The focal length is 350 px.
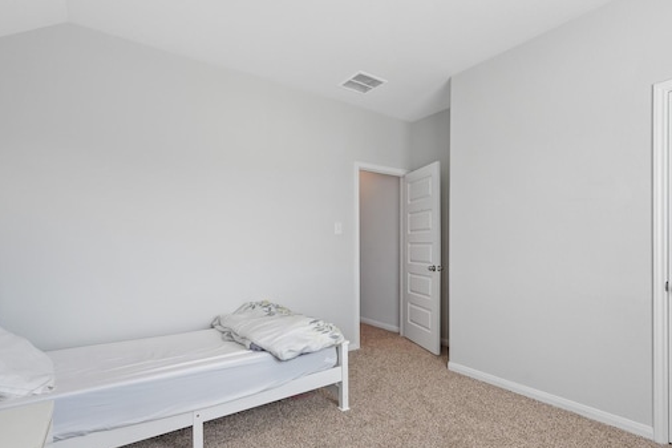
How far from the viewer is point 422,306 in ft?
12.4

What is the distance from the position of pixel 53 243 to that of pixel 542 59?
3.55 meters

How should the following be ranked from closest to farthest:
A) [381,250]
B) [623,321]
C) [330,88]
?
[623,321]
[330,88]
[381,250]

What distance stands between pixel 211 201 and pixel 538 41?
8.96ft

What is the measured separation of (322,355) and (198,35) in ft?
7.86

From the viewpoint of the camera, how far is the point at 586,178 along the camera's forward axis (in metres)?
2.28

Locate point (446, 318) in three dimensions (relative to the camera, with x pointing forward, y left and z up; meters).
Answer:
(3.79, -1.21, -1.03)

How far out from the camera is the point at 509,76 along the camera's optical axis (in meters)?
2.73

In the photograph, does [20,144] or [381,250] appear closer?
[20,144]

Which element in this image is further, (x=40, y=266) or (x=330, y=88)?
(x=330, y=88)

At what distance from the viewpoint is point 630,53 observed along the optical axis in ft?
6.94

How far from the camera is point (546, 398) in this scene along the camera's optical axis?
7.90ft

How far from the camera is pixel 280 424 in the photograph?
2.20 m

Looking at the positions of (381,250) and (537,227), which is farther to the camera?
(381,250)

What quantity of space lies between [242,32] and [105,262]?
6.14ft

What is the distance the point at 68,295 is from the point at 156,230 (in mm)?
675

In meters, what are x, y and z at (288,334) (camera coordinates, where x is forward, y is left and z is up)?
(2.20, 0.29, -0.69)

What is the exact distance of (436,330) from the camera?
3505mm

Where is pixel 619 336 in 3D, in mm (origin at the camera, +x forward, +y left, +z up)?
(2099, -1740, -695)

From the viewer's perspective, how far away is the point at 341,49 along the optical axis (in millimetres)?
2768

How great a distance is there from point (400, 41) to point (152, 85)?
188cm

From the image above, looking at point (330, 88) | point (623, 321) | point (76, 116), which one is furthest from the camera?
point (330, 88)

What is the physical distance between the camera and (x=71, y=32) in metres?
2.48
